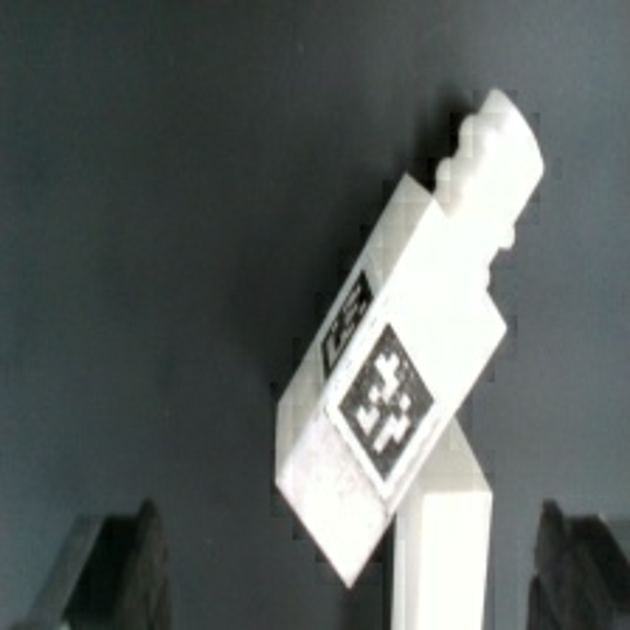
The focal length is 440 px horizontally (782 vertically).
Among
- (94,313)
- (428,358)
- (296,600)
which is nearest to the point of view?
(428,358)

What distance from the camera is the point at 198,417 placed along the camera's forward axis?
154mm

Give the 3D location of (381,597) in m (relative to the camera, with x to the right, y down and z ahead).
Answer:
(0.024, 0.062, 0.171)

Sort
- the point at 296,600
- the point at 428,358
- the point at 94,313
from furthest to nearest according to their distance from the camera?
the point at 296,600
the point at 94,313
the point at 428,358

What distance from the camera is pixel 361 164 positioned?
14.4 cm

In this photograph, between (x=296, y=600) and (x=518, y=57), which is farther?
(x=296, y=600)

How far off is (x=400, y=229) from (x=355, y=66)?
0.111 feet

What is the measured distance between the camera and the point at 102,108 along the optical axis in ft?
0.446

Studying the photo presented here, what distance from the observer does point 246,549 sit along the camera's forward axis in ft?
0.538

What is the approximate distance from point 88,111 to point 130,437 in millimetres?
62

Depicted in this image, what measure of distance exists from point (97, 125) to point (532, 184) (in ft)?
0.422

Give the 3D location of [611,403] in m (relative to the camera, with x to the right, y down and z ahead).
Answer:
(0.108, 0.019, 0.164)

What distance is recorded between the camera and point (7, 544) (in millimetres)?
157

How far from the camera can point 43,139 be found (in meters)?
0.136

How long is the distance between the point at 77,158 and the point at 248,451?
76mm

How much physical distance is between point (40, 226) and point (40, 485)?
5.2 cm

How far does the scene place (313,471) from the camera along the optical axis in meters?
0.128

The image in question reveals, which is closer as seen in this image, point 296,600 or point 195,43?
point 195,43

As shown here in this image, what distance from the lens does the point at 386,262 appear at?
12.7cm

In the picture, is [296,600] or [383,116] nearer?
[383,116]

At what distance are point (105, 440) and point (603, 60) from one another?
0.180 meters

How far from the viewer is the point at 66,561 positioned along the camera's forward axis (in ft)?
0.238

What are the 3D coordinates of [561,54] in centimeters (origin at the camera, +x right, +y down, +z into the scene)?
(7.7, -4.6, 14.2)
